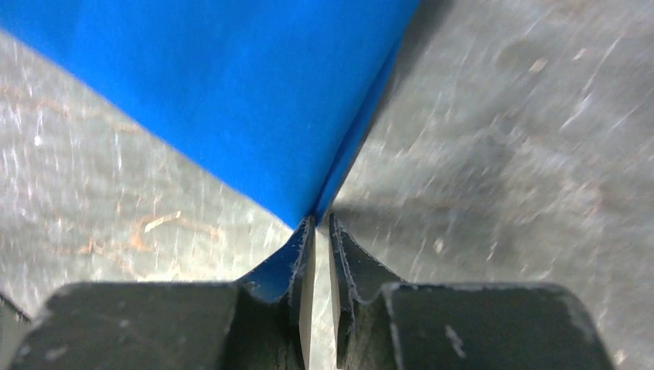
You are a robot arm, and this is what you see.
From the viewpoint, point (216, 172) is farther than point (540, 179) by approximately 3.3cm.
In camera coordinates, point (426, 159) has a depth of 13.2cm.
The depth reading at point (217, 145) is 14.6cm.
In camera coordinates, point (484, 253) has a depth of 13.1cm.
